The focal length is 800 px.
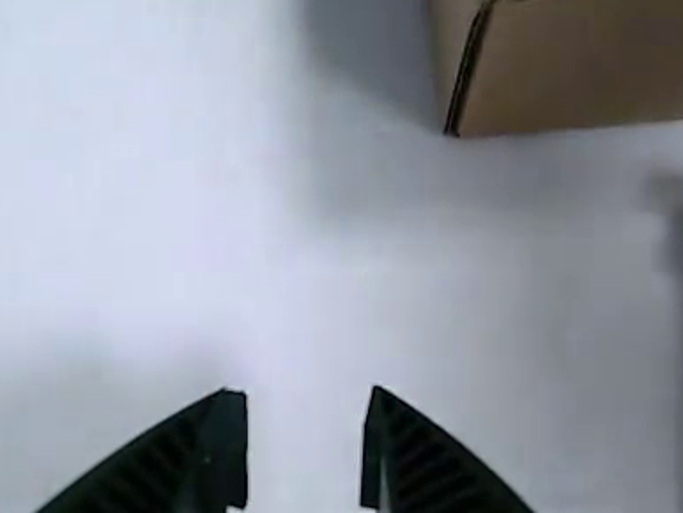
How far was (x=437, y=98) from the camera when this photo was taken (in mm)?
193

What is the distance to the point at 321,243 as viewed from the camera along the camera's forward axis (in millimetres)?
181

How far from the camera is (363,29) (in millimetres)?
201

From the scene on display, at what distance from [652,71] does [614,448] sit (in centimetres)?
7.6

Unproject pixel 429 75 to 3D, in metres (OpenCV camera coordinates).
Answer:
(0.021, -0.043, 0.196)

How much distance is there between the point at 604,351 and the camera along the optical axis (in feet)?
0.57

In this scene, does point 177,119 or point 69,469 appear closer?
point 69,469

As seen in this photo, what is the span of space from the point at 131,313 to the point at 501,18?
0.10 meters

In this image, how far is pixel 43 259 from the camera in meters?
0.18

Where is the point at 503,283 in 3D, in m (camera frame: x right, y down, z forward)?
(0.035, 0.006, 0.178)

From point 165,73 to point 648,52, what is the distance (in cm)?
10.8

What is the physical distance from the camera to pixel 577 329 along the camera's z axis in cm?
17.4

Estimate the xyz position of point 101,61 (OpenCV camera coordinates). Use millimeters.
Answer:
(-60, -49, 198)

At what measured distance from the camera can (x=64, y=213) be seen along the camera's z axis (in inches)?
7.26

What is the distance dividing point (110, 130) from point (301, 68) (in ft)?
0.16

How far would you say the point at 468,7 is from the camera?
15.2 cm

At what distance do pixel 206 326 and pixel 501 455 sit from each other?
0.07 meters

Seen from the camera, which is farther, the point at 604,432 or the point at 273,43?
the point at 273,43

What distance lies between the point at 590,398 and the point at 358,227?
61 millimetres

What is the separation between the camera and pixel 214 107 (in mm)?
194

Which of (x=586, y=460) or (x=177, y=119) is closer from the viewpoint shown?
(x=586, y=460)
